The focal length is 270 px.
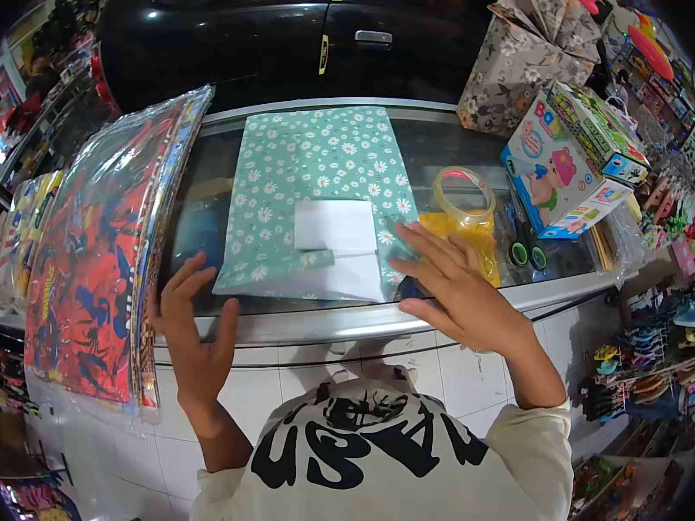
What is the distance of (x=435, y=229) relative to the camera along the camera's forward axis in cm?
49.8

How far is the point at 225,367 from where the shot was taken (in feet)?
0.705

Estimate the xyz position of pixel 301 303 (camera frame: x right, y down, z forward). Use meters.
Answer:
(-0.064, 0.060, 0.367)

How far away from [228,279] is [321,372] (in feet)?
3.605

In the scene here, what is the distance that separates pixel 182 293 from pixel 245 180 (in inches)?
7.26

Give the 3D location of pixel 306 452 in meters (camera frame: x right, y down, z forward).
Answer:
(-0.036, 0.178, 0.199)

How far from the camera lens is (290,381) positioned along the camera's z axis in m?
1.168

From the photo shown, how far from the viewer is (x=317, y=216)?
0.287m

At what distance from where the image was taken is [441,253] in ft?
0.783

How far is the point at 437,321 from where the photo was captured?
227 millimetres

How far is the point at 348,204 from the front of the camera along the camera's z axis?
0.298 m

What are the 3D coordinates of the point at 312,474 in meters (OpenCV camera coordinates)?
(-0.029, 0.184, 0.174)

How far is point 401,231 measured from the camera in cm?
25.9

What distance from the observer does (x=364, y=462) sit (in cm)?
18.6
